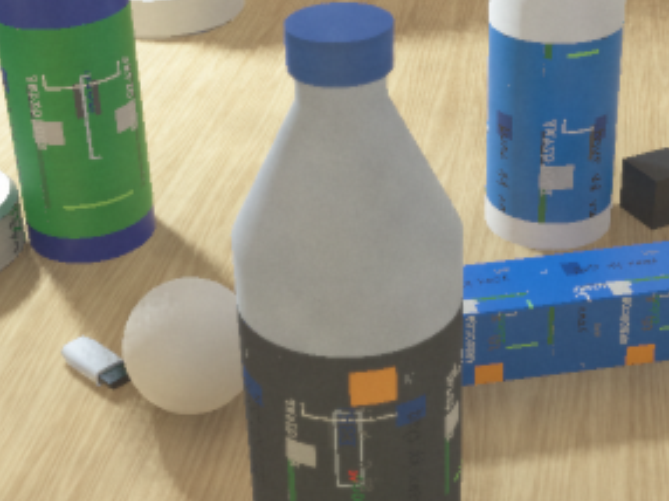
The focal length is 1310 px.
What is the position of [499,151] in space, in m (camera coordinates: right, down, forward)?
(0.081, -0.049, 0.649)

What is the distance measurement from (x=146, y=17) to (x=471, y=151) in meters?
0.283

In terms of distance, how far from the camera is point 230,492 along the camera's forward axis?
1.692 ft

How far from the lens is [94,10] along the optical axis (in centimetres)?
60.2

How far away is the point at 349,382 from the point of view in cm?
37.4

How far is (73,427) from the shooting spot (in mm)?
553

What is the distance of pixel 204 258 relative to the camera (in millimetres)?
665

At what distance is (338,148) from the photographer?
355mm

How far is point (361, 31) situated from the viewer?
1.139 feet

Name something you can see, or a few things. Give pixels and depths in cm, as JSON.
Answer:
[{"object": "bottle", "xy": [555, 66], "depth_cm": 61.0}, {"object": "block", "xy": [660, 188], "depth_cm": 66.3}]

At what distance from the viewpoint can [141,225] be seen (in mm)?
674

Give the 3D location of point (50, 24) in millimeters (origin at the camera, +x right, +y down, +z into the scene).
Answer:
(-132, -105, 598)
